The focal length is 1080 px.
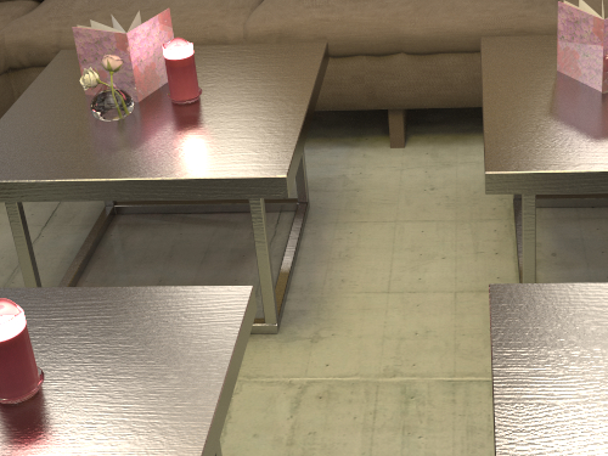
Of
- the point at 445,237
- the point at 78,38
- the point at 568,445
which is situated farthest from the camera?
the point at 445,237

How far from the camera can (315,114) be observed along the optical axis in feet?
10.3

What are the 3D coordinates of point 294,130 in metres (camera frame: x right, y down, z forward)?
(-0.02, -0.19, 2.13)

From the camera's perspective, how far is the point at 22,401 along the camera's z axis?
1505mm

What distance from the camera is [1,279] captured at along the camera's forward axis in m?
2.55

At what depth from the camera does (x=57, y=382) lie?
153 centimetres

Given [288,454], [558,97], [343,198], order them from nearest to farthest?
[288,454], [558,97], [343,198]

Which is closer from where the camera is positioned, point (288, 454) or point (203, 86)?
point (288, 454)

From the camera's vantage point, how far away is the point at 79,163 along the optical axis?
2098mm

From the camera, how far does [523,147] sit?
1984 millimetres

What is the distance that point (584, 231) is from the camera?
2.48m

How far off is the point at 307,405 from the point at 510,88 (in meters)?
0.77

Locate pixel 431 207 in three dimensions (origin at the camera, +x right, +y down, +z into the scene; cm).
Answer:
(31, -5, 264)

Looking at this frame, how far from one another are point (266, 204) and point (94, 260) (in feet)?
1.42

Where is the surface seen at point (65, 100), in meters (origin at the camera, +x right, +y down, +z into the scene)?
(-0.52, -0.28, 2.37)

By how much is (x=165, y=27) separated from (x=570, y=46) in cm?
88

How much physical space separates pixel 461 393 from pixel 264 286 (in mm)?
449

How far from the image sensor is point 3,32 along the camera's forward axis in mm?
2875

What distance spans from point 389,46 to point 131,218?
2.56 ft

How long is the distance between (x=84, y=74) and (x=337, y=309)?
719 mm

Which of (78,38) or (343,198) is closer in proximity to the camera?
(78,38)

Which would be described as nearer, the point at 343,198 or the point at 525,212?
the point at 525,212

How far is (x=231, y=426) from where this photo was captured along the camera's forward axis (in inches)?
80.3
